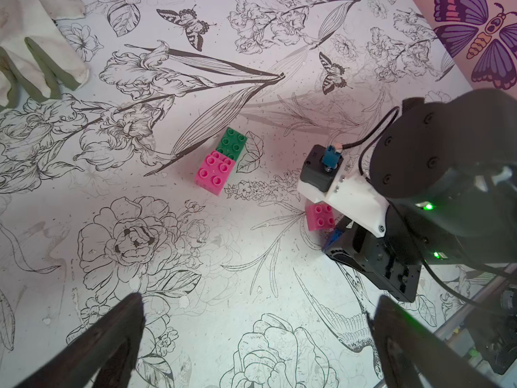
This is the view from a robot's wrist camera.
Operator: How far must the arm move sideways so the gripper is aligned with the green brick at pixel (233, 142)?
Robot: 3.5 cm to the left
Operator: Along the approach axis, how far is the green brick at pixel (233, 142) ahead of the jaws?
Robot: 23.8 cm
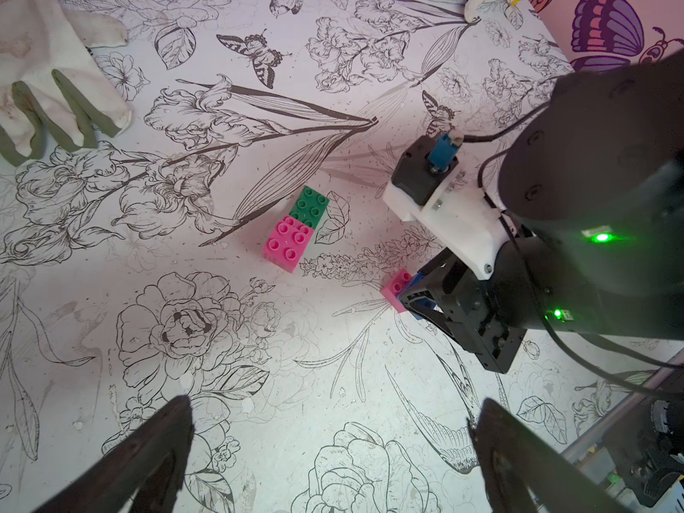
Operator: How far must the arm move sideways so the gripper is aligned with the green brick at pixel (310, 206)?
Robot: 2.7 cm to the left
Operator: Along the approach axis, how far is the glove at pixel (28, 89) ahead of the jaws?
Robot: 25.4 cm
